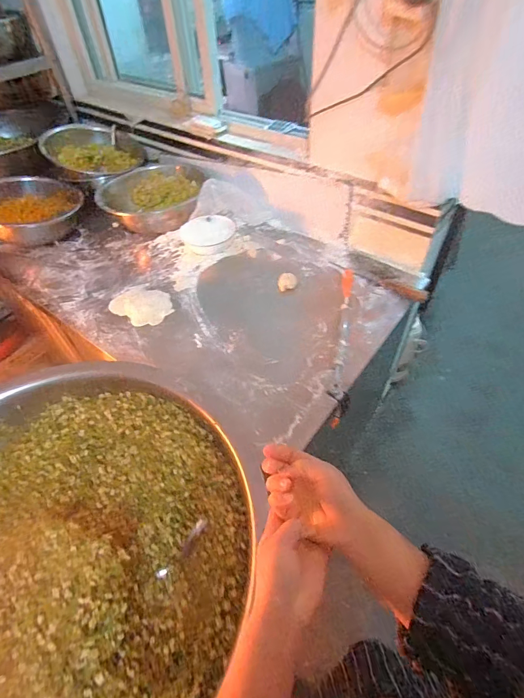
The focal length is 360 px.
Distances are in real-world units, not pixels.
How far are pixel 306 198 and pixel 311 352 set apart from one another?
552 millimetres

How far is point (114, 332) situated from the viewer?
3.055ft

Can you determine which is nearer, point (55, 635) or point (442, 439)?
point (55, 635)

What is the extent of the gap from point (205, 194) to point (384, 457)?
120.0 cm

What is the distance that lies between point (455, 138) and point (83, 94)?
1590mm

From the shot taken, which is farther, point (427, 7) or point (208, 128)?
point (208, 128)

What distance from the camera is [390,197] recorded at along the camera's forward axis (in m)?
0.93

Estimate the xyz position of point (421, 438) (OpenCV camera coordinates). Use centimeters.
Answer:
(71.2, 40.1, 160.7)

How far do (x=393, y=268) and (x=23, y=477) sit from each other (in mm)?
1038

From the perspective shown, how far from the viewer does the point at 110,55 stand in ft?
4.70

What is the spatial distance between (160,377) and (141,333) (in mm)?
198

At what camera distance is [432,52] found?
68.4cm

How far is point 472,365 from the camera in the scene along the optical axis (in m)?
1.51

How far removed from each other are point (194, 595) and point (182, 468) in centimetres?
21.4

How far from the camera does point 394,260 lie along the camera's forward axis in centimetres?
106.0

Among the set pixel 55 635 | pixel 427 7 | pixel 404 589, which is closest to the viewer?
pixel 404 589

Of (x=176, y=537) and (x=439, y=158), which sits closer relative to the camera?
(x=176, y=537)

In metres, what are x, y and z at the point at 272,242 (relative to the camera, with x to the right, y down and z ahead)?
(0.034, -0.344, 1.164)

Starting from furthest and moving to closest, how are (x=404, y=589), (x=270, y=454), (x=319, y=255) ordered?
(x=319, y=255)
(x=270, y=454)
(x=404, y=589)

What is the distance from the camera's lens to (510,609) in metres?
0.33

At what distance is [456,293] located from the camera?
4.938 feet

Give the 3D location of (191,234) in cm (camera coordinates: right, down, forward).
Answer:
(-22.0, -35.9, 113.0)

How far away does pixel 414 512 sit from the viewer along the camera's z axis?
143.9 cm
